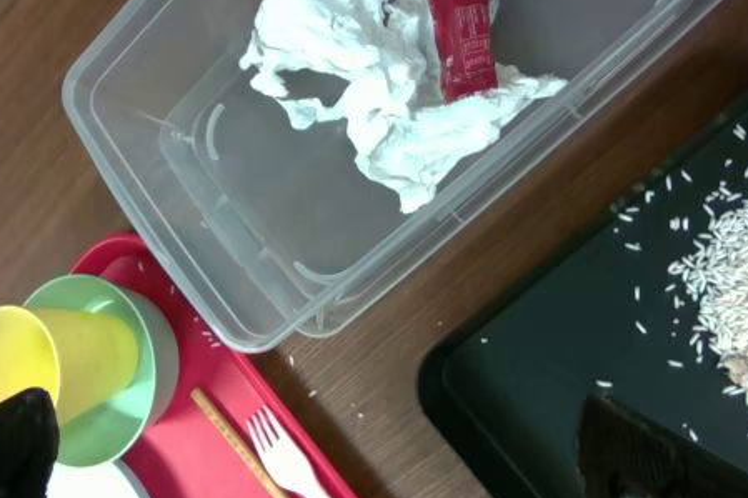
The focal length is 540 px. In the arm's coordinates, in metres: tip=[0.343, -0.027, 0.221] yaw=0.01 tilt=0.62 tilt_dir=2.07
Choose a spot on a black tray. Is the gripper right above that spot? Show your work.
Black tray: at (555, 338)
Spot straight below the gripper: (441, 322)
Error right in the picture: about 0.061 m
Error up in the picture: about -0.008 m
Picture right, in the arm's axes = (cos(yaw), sin(yaw)) = (cos(0.01), sin(0.01)) = (1.000, 0.010)
Picture up, in the arm's axes = (-sin(yaw), cos(yaw)) = (-0.010, 1.000)
Move = error right * picture right + error up * picture up = 0.061 * (1.000, 0.010) + (-0.008) * (-0.010, 1.000) = (0.061, -0.007) m
Goal = tip + move = (0.343, -0.027) + (0.061, -0.007) = (0.404, -0.034) m
Length of the move = sqrt(0.061^2 + (-0.007)^2) = 0.061 m
Lined up (within 0.02 m)? 0.061 >= 0.02, so no
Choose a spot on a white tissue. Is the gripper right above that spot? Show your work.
White tissue: at (322, 30)
Spot straight below the gripper: (441, 322)
Error right in the picture: about -0.052 m
Error up in the picture: about 0.155 m
Picture right, in the arm's axes = (cos(yaw), sin(yaw)) = (cos(0.01), sin(0.01)) = (1.000, 0.010)
Picture up, in the arm's axes = (-sin(yaw), cos(yaw)) = (-0.010, 1.000)
Move = error right * picture right + error up * picture up = -0.052 * (1.000, 0.010) + 0.155 * (-0.010, 1.000) = (-0.054, 0.154) m
Goal = tip + move = (0.343, -0.027) + (-0.054, 0.154) = (0.289, 0.127) m
Length of the move = sqrt((-0.054)^2 + 0.154^2) = 0.163 m
Lined up (within 0.02 m)? 0.163 >= 0.02, so no
